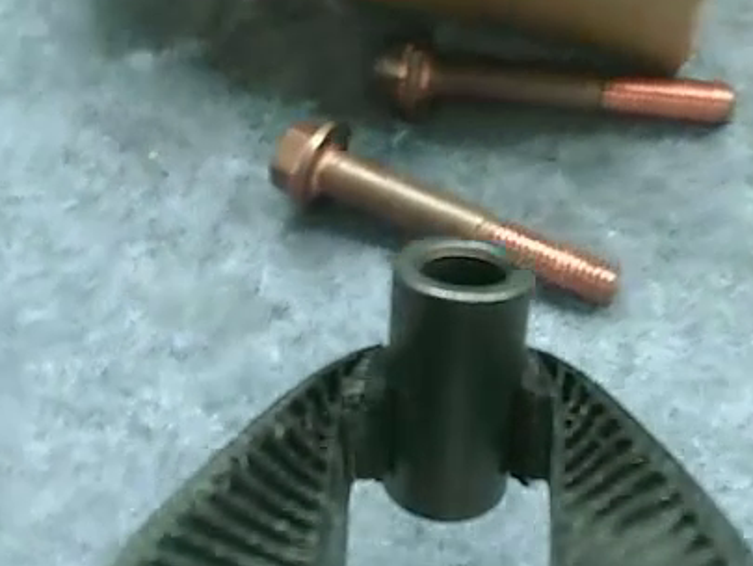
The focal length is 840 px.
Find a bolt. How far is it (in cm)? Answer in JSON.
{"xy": [411, 75], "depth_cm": 17.5}
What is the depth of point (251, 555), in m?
0.08
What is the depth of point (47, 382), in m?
0.18
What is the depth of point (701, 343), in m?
0.17
